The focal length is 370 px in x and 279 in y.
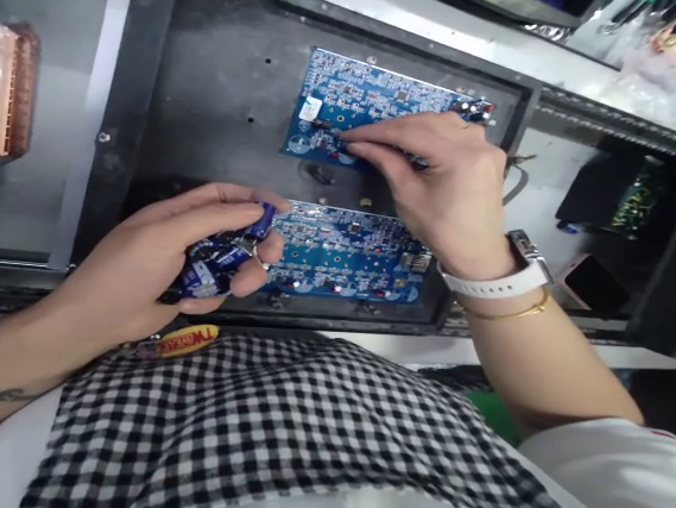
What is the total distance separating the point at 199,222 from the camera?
164 mm

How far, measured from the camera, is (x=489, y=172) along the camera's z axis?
0.729ft

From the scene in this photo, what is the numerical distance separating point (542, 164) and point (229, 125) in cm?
45.0

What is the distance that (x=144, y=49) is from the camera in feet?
0.511

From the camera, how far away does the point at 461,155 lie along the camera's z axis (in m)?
0.214

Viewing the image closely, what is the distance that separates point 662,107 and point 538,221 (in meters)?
0.214

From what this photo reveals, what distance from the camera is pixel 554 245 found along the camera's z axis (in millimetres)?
592

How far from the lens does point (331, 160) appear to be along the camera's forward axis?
26.8 centimetres

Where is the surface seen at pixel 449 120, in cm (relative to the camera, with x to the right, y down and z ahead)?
(6.8, -11.2, 24.2)

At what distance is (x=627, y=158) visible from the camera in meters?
0.523

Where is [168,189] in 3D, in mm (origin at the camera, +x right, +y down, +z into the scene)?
(-110, -56, 224)

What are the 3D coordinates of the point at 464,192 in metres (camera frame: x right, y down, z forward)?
(0.069, -0.047, 0.226)

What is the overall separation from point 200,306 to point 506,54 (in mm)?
335

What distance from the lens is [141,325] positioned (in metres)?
0.174

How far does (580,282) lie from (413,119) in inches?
21.10

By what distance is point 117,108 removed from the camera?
0.160 m
